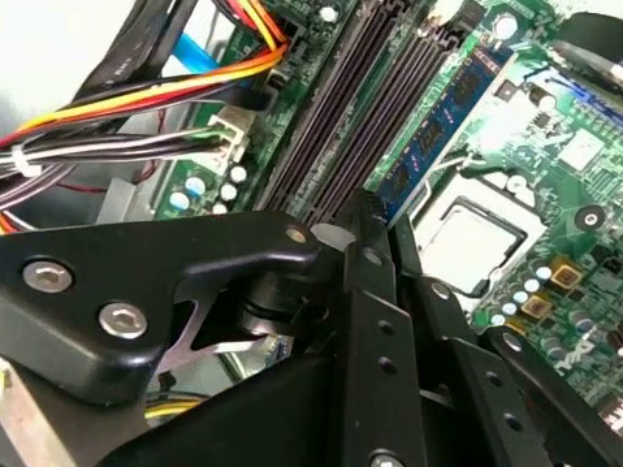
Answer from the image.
Query: Does the spot at pixel (347, 357) fall at a range of less than 1 inch from the camera? Answer yes or no.
Result: No
Query: Is the spot at pixel (550, 414) further back in the scene than the spot at pixel (182, 431)? Answer yes or no.
Result: Yes
Query: Say whether the spot at pixel (379, 255) is located less than 3 inches from the camera that shot this. Answer yes or no.
Result: No
Query: At what distance from the camera does the spot at pixel (572, 236) appear? Tell me briefly.
Result: 8.2 inches.
Query: Give an estimate of the distance between the spot at pixel (1, 43) and the spot at pixel (347, 357). Tell me briefly.
Result: 8.1 inches
